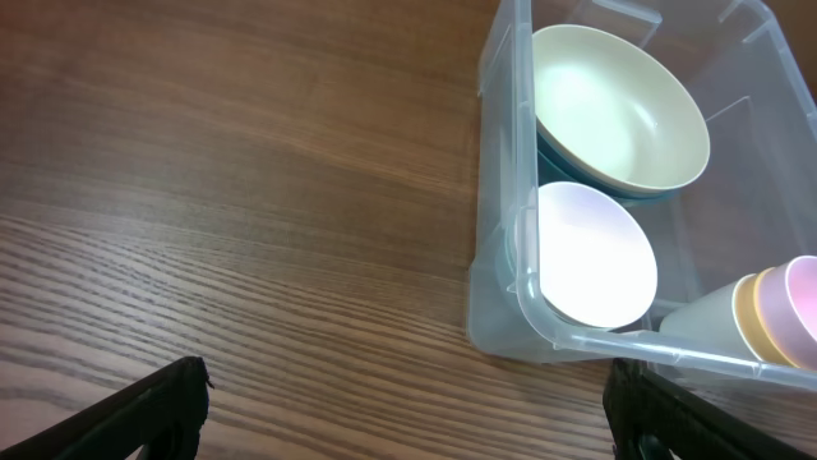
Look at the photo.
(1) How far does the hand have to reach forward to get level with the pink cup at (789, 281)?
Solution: 157 millimeters
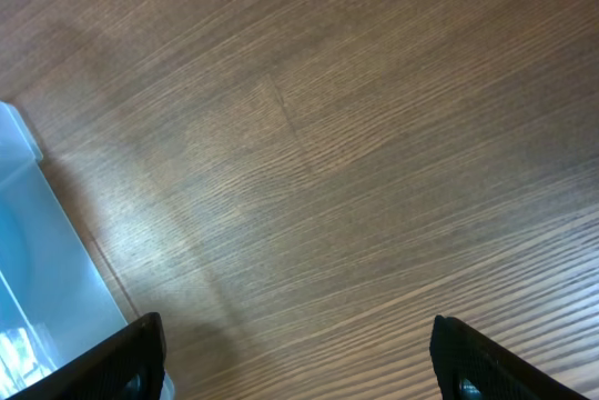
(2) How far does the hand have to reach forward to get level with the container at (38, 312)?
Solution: 134 millimeters
